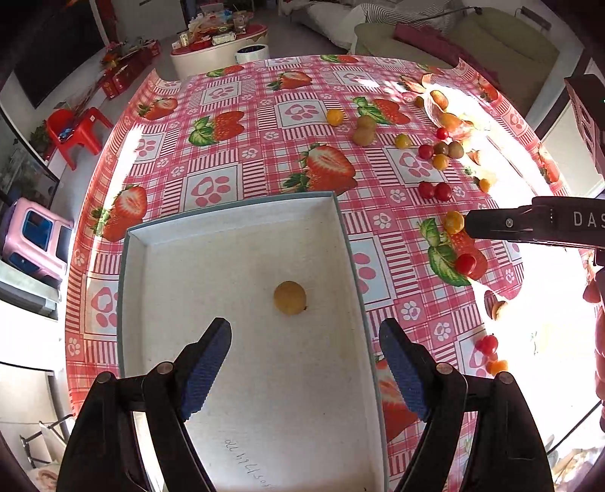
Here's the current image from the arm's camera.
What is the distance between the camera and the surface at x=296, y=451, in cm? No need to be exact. 15 cm
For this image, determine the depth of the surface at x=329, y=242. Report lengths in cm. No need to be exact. 21 cm
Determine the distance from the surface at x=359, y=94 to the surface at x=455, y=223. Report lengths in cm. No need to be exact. 27 cm
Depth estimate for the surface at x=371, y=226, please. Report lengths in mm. 225 mm
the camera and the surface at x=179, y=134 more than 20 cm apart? yes
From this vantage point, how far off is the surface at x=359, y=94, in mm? 316 mm
